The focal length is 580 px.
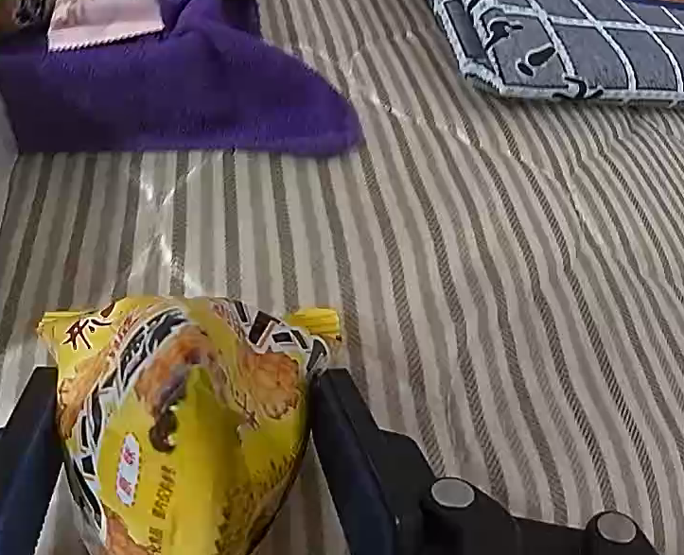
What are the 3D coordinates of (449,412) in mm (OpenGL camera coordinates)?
(30, -35, -150)

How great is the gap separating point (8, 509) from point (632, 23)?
0.32 m

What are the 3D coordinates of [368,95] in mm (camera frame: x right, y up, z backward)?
(13, 74, -231)

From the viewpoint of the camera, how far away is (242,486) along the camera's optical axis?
0.09 m

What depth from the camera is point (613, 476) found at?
145mm

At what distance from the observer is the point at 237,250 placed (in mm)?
170

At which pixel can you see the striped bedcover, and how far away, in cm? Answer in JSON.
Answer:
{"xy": [580, 334], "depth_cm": 17.3}

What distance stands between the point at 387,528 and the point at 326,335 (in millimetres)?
61

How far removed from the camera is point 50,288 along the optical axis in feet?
0.49

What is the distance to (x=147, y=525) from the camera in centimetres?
8.3

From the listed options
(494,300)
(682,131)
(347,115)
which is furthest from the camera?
(682,131)

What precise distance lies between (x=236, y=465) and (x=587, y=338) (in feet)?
0.42

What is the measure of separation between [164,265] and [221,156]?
4.9 centimetres

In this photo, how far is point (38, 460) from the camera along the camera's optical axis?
85 millimetres

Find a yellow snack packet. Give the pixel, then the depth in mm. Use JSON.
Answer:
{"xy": [190, 446], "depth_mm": 82}

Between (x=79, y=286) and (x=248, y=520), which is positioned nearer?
(x=248, y=520)

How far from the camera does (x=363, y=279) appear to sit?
0.562 ft

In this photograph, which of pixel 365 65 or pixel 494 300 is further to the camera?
pixel 365 65

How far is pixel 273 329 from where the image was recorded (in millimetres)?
116
